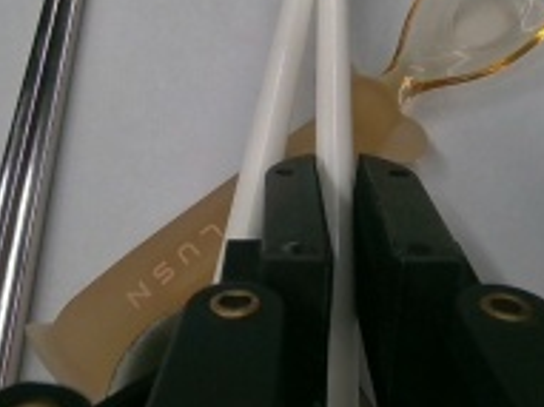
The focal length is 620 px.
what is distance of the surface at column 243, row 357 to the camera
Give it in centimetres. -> 6.2 centimetres.
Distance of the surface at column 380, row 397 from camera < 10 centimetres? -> Yes.
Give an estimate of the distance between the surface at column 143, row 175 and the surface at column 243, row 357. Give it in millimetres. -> 75 millimetres.
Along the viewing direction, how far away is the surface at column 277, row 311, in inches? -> 2.7 inches.
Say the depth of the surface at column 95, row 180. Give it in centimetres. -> 13.1 centimetres.
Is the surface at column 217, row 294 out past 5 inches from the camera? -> No.
